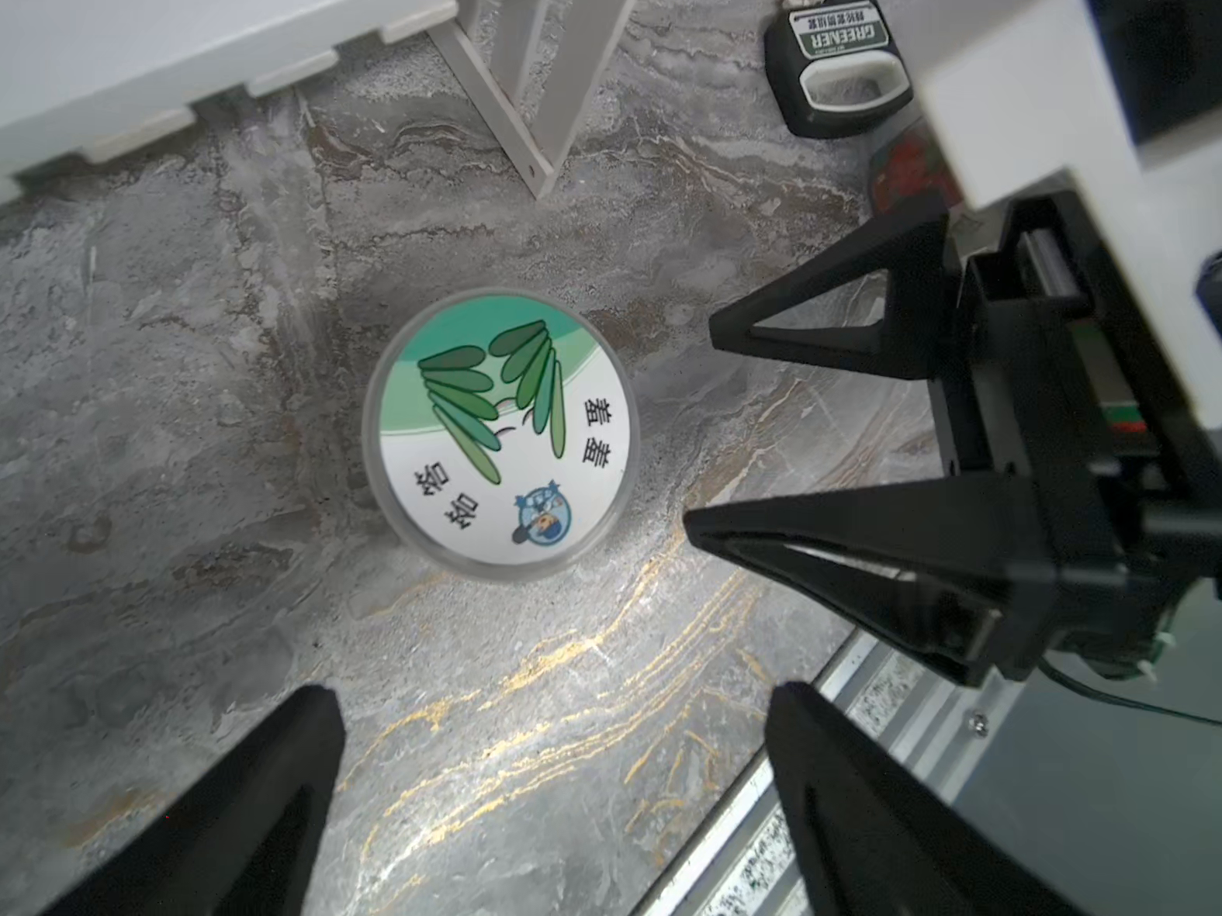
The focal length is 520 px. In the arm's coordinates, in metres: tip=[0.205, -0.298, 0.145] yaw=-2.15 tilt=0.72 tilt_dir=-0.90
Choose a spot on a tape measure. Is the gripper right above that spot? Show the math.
Tape measure: at (832, 64)
Going straight down, the gripper lands at: (471, 616)
Gap right in the image ≈ 0.206 m
Gap up in the image ≈ 0.291 m
Image right, in the arm's axes = (cos(yaw), sin(yaw)) = (cos(-2.15), sin(-2.15)) = (-0.547, -0.837)
Image up, in the arm's axes = (-sin(yaw), cos(yaw)) = (0.837, -0.547)
Move = gap right * image right + gap up * image up = 0.206 * (-0.547, -0.837) + 0.291 * (0.837, -0.547) = (0.131, -0.332) m
New position = tip + move = (0.205, -0.298) + (0.131, -0.332) = (0.336, -0.630) m
Length of the move = sqrt(0.131^2 + (-0.332)^2) = 0.357 m
Lined up (within 0.02 m)? 0.357 >= 0.02, so no
